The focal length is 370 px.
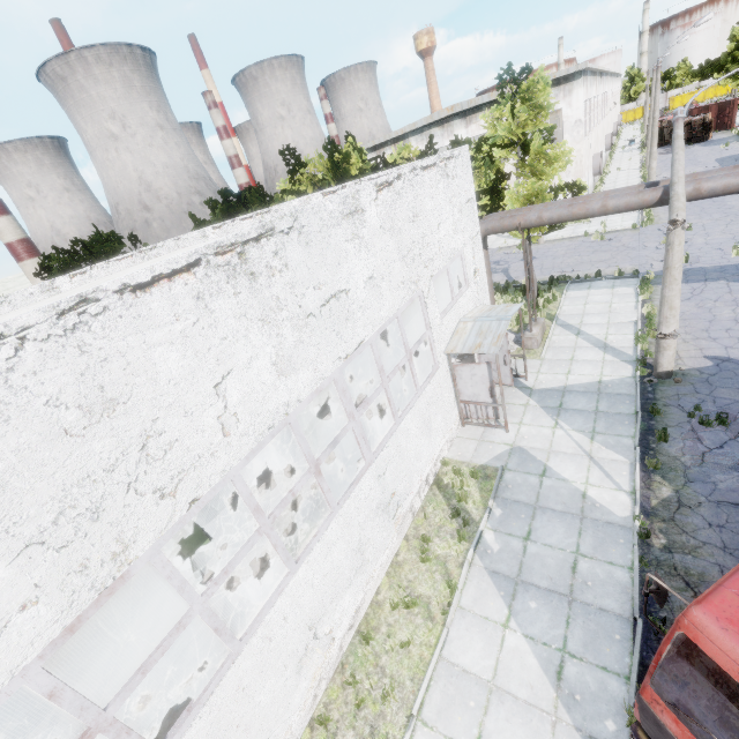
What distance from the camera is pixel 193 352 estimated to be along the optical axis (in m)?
4.70

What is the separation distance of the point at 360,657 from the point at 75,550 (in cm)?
609

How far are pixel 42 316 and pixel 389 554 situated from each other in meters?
8.21

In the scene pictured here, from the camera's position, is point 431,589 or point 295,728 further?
point 431,589

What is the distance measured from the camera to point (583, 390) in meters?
12.3

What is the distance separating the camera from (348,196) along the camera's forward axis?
280 inches

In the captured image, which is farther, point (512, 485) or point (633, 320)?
point (633, 320)

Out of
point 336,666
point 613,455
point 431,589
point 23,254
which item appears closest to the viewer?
point 336,666

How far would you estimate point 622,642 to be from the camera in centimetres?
648

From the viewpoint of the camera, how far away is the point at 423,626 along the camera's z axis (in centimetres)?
760

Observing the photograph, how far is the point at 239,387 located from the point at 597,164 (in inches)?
1650

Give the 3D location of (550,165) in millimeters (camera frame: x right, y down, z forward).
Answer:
(7676, -8657, 15695)

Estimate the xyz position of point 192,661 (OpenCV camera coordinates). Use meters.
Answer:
(-3.95, 6.49, 8.23)

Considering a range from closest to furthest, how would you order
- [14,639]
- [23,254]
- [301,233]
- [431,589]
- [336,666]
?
[14,639] < [301,233] < [336,666] < [431,589] < [23,254]

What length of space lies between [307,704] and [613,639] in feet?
18.5

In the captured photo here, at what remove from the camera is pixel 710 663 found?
4555 mm

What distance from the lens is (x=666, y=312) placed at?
35.7ft

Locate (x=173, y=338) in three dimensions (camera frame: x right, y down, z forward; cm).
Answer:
(-238, -37, 449)

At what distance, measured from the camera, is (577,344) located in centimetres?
1472

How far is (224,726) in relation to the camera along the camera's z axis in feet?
17.4

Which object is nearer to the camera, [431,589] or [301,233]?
[301,233]

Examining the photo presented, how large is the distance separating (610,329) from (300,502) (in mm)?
13666

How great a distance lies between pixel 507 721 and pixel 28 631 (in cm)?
688
